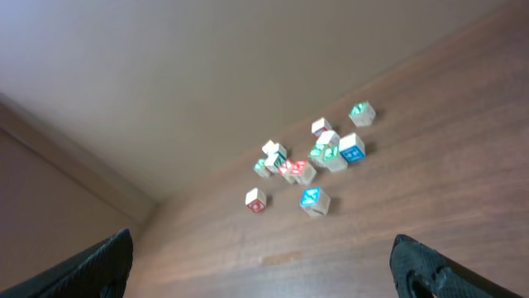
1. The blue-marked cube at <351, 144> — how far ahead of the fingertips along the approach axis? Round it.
about 12 in
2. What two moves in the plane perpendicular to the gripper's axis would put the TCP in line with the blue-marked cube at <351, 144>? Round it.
right by 5 in, down by 4 in
